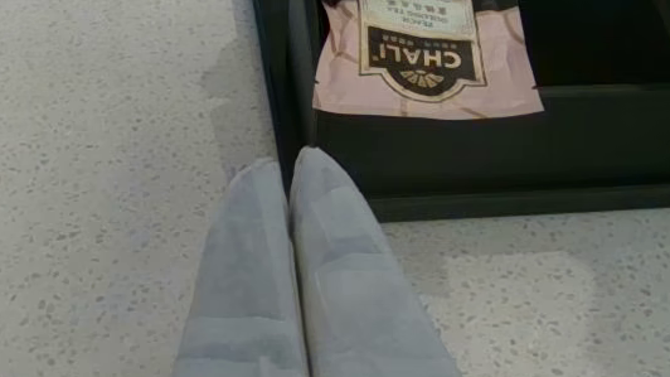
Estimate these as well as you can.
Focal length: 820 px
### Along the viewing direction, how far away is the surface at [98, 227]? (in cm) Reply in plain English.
I'd say 35.9 centimeters.

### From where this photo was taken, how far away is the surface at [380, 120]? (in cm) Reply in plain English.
Somewhere near 33.0 centimeters.

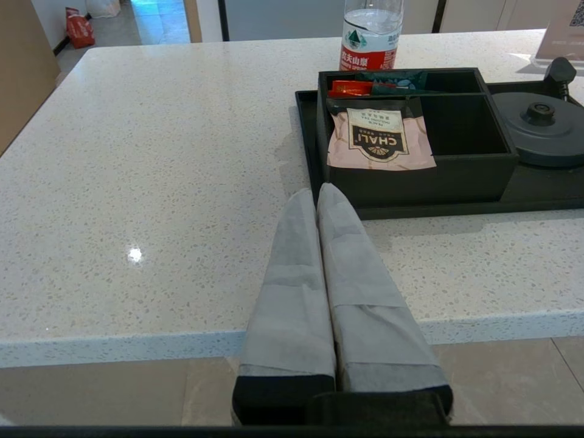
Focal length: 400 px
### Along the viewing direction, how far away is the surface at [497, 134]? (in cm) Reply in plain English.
I'd say 35.9 centimeters.

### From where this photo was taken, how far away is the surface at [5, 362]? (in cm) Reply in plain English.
Somewhere near 30.4 centimeters.

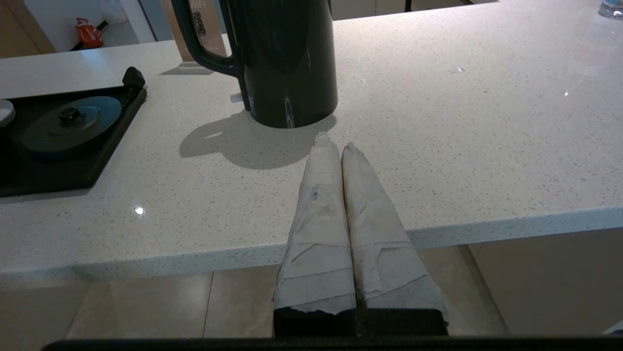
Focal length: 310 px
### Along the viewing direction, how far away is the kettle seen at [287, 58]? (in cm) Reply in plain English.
I'd say 38.1 centimeters.

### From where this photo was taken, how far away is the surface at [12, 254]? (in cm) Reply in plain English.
Somewhere near 33.2 centimeters.

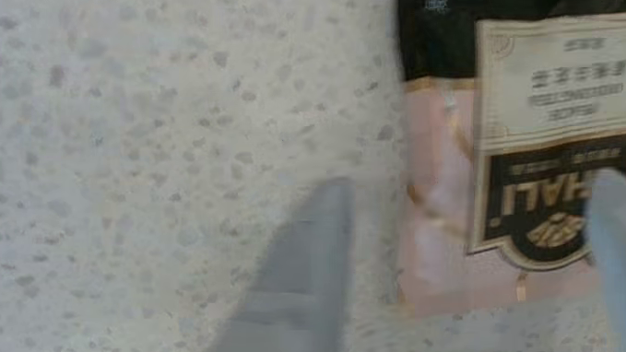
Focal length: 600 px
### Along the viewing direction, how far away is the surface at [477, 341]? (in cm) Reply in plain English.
I'd say 17.1 centimeters.

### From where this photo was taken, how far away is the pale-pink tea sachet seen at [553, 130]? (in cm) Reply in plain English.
Somewhere near 14.3 centimeters.

